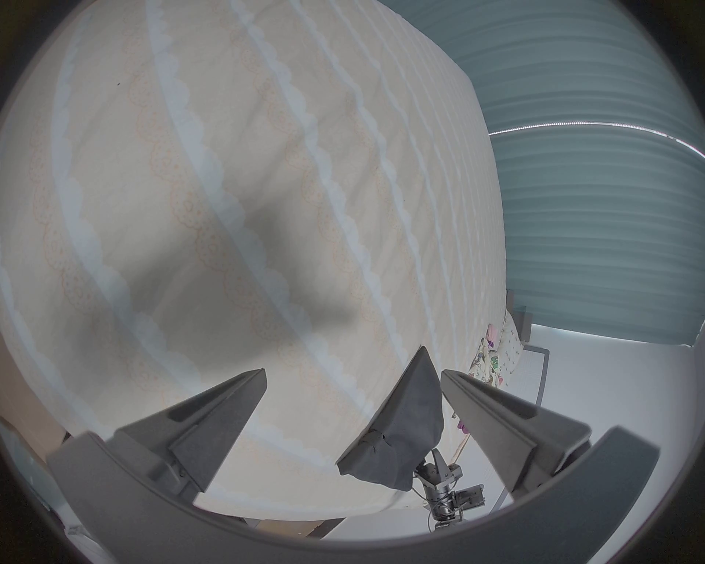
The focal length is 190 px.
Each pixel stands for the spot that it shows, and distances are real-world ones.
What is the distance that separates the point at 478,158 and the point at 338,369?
67.4 cm

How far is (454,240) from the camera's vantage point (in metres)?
0.31

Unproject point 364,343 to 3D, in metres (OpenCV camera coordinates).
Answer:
(0.012, 0.059, 0.178)

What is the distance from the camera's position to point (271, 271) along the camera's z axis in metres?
0.11

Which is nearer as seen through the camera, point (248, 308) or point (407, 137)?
point (248, 308)

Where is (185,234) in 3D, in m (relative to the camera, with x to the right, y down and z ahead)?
(-0.087, -0.025, 0.078)

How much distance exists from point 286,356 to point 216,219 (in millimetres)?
99

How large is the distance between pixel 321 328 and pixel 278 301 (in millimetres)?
42

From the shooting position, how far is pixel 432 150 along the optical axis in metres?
0.24

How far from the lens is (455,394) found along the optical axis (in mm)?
74

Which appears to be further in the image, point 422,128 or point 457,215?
point 457,215

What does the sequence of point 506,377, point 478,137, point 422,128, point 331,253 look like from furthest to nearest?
1. point 506,377
2. point 478,137
3. point 422,128
4. point 331,253

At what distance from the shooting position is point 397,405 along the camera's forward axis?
0.684 ft

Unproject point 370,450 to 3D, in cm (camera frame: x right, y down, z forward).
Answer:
(2.1, 19.5, 17.6)

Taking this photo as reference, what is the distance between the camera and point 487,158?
0.58 metres

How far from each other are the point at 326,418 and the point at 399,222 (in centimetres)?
21.0

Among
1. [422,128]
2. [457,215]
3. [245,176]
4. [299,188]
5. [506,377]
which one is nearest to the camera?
[245,176]

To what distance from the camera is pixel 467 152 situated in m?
0.37

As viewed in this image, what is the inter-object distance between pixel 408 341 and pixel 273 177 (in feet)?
0.75

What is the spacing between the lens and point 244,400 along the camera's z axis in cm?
6.9

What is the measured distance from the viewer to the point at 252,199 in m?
0.10

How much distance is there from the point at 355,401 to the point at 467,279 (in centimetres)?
35.0

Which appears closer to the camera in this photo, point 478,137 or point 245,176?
point 245,176
